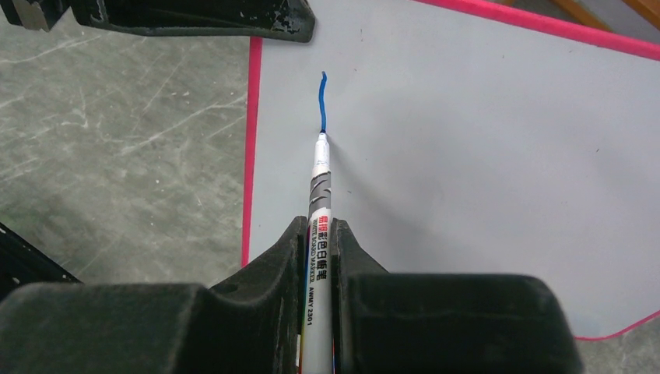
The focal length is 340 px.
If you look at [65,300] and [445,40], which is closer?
[65,300]

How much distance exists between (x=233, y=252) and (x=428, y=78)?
10.80 inches

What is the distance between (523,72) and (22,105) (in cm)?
45.3

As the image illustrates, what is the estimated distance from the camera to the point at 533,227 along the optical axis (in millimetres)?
251

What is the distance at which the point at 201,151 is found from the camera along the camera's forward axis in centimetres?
37.0

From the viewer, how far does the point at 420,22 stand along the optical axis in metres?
0.154

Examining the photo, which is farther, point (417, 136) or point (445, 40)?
point (417, 136)

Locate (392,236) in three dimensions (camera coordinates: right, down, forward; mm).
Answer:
(43, 39, 256)

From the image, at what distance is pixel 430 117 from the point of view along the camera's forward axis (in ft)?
0.618

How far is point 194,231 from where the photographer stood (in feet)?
1.165

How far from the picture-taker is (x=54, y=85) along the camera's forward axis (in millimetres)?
352

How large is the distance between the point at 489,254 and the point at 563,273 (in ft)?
0.255

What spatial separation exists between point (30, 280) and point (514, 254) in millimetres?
435

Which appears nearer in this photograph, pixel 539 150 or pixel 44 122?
pixel 539 150

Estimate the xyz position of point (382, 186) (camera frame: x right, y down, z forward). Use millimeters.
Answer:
(31, 1, 224)

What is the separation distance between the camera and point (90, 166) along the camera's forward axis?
346 mm

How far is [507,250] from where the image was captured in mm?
268

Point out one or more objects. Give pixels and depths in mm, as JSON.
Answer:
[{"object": "white marker", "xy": [317, 194], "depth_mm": 153}]
